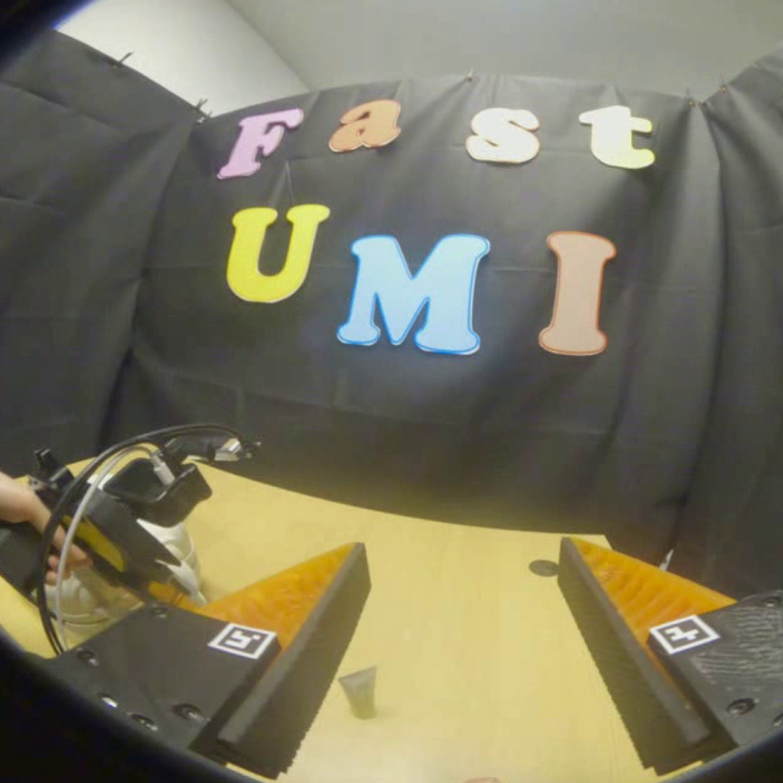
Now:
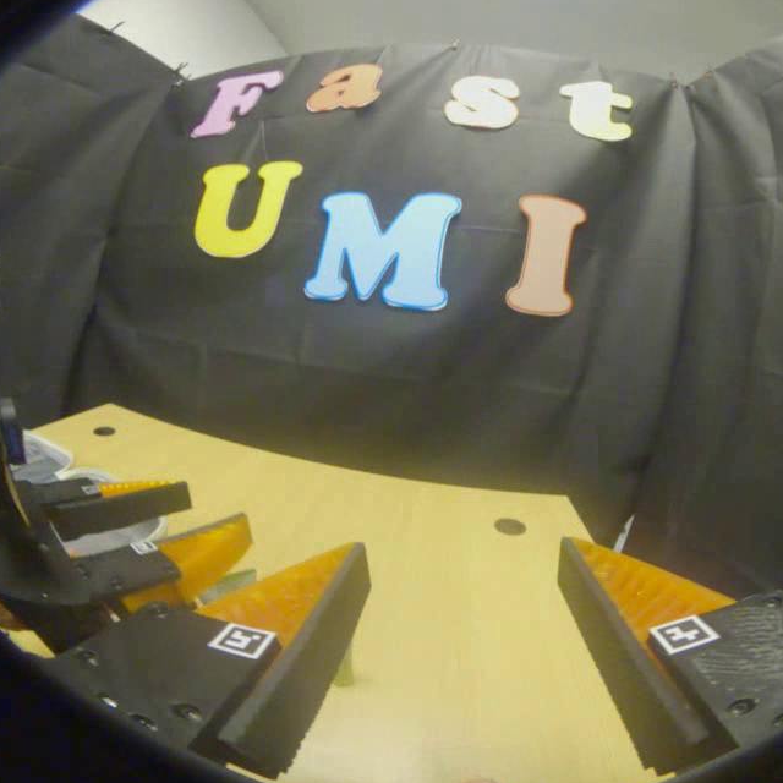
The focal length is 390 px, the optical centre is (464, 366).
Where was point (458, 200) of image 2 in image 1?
[486, 240]
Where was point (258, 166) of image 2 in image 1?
[286, 209]
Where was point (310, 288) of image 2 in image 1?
[343, 333]
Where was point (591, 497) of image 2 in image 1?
[629, 535]
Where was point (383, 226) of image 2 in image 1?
[413, 270]
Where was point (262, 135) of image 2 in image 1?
[287, 176]
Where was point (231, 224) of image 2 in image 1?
[263, 269]
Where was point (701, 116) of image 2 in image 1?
[721, 135]
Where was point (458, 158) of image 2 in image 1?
[483, 196]
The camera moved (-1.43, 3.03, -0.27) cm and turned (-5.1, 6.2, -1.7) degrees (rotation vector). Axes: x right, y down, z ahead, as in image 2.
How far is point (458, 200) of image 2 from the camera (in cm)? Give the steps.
In image 1: (486, 240)
Lens distortion: too large to triangulate
Estimated depth ≈ 80.4 cm
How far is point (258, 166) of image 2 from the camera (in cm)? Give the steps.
In image 1: (286, 209)
Lens distortion: too large to triangulate
Estimated depth ≈ 80.4 cm
